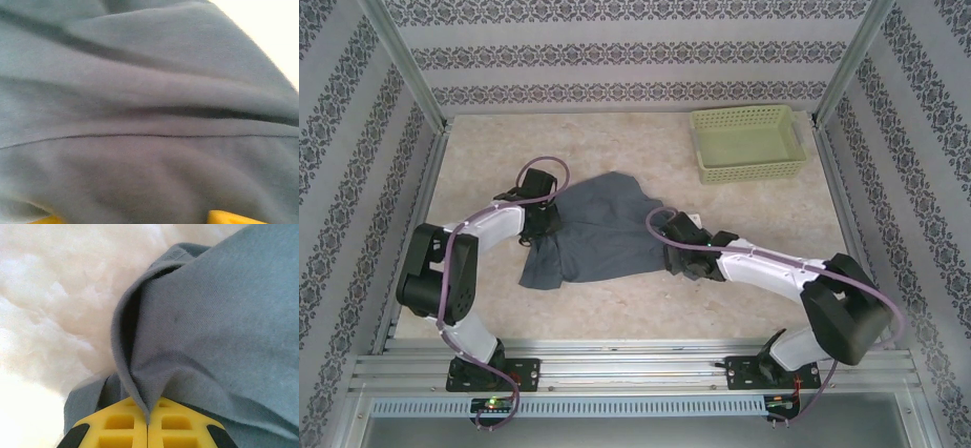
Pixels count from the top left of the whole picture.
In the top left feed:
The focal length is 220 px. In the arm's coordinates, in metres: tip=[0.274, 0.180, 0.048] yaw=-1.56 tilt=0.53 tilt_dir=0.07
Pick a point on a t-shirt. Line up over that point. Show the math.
T-shirt: at (132, 113)
Where the gripper would land: (145, 221)
Offset right in the image ~ -0.005 m
Offset up in the image ~ 0.048 m
Image right, in the arm's axes = (cos(yaw), sin(yaw)) = (cos(-1.56), sin(-1.56)) = (0.011, -1.000)
Image up, in the arm's axes = (-sin(yaw), cos(yaw)) = (1.000, 0.011)
Move = offset right * image right + offset up * image up = -0.005 * (0.011, -1.000) + 0.048 * (1.000, 0.011) = (0.048, 0.006) m
Target = tip + move = (0.274, 0.180) + (0.048, 0.006) = (0.322, 0.186) m
Distance to move = sqrt(0.048**2 + 0.006**2) = 0.048 m
Already lined up (within 0.02 m)? 0.048 >= 0.02, so no
